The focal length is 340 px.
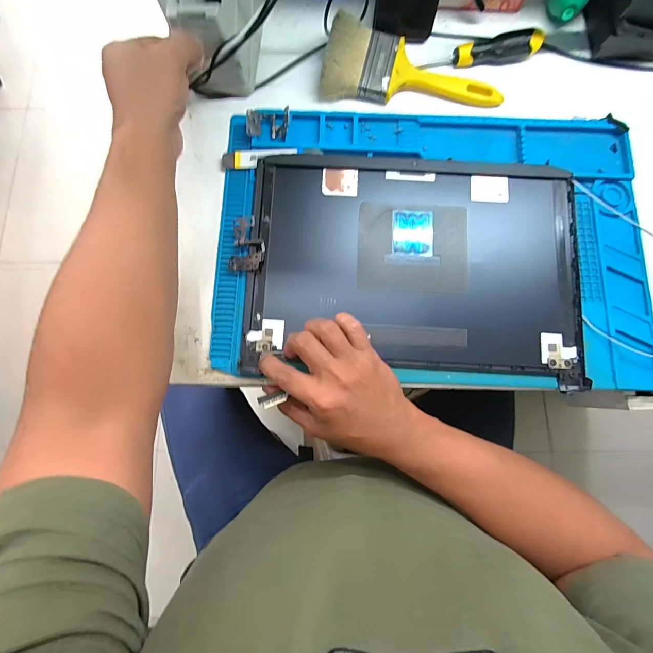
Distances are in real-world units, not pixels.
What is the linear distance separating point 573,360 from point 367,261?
0.243 metres

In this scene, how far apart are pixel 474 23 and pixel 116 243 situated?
520 mm

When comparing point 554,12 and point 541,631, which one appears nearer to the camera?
point 541,631

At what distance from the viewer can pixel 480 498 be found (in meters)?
0.321

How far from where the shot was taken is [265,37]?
436 millimetres

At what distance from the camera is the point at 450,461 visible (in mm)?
324

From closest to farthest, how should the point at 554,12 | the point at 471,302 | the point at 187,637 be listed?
the point at 187,637
the point at 471,302
the point at 554,12

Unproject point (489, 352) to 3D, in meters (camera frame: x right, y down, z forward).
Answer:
(0.174, 0.028, 0.365)

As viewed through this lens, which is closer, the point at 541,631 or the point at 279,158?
the point at 541,631

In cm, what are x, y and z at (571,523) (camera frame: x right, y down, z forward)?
(21.7, 17.4, 30.4)

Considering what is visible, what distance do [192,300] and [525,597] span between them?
1.245 ft

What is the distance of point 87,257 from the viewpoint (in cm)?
25.1

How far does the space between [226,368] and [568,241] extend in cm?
40.3

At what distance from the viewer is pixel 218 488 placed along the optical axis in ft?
1.654

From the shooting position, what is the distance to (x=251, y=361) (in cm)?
35.8

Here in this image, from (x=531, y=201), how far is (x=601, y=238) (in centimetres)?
9.1

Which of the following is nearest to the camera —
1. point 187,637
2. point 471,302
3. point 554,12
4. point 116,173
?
point 187,637

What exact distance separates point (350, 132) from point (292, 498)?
415 mm

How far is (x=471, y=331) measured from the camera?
36.6cm

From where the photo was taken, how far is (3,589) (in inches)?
6.01

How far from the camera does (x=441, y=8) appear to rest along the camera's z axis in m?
0.454

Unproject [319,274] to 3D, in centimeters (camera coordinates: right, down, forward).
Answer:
(-0.8, -5.8, 37.5)

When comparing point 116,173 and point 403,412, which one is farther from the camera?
point 403,412
